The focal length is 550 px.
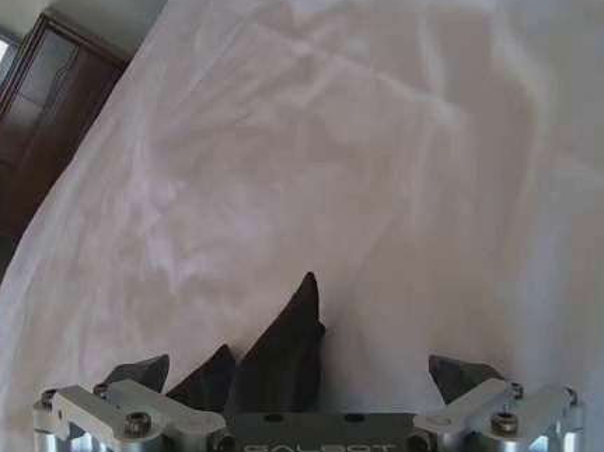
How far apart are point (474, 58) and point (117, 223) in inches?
21.26

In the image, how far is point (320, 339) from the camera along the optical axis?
0.985 feet

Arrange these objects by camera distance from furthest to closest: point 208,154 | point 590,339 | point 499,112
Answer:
point 208,154
point 499,112
point 590,339

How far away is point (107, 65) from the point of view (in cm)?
267.2

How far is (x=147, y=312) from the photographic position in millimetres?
511

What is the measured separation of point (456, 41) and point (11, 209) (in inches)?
116.17

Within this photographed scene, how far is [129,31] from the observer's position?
10.058ft

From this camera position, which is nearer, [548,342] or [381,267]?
[548,342]

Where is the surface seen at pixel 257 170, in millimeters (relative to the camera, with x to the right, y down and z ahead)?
(-38, -47, 463)

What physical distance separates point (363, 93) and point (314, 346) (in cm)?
18.5

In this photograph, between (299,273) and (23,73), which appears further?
(23,73)

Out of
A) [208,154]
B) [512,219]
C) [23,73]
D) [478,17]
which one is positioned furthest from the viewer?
[23,73]

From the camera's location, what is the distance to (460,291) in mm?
248

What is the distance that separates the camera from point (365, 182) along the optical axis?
0.344 meters

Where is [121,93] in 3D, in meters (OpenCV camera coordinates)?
(-0.397, -0.292, 1.187)

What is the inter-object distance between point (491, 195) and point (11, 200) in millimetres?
2985

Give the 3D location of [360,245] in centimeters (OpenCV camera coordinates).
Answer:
(3.4, 1.2, 32.1)

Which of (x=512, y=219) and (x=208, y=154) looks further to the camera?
(x=208, y=154)

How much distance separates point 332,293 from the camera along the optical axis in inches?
12.71

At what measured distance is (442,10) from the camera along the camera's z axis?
34.0cm

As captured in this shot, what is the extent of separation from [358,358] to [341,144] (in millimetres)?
160

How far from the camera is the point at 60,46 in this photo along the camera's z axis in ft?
8.424
